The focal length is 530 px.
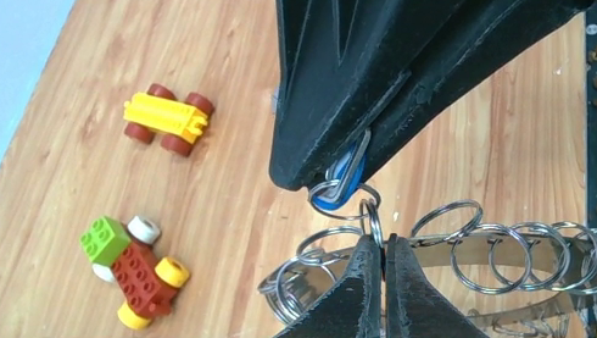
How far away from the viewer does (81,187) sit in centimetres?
62.6

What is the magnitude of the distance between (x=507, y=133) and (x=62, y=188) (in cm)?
49.8

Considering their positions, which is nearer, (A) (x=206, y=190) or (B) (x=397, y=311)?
(B) (x=397, y=311)

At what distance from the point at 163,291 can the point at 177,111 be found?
7.00 inches

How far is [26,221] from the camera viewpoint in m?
0.652

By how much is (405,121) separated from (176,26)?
1.951 ft

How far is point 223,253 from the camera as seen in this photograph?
1.549 feet

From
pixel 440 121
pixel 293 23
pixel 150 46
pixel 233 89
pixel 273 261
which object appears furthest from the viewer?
pixel 150 46

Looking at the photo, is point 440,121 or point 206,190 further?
point 206,190

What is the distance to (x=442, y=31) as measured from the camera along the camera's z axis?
0.108 metres

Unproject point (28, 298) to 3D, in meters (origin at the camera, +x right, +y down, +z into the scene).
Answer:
(-0.272, 0.133, 0.588)

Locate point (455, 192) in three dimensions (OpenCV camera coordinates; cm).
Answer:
(11.5, 1.7, 37.6)

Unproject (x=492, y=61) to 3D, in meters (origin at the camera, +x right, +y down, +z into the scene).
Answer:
(0.043, -0.024, 0.112)

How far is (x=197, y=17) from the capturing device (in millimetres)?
652

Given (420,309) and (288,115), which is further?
(288,115)

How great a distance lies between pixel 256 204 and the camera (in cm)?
47.6

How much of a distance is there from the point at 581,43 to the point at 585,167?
10.5 centimetres

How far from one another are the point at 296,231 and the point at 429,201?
0.116m

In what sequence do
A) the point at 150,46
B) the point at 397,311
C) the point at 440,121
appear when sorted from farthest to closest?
the point at 150,46, the point at 440,121, the point at 397,311

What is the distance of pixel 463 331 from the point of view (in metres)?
0.078

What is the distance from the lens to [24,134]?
740mm

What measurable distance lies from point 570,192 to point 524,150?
0.047 m

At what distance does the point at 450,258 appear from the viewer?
148 mm
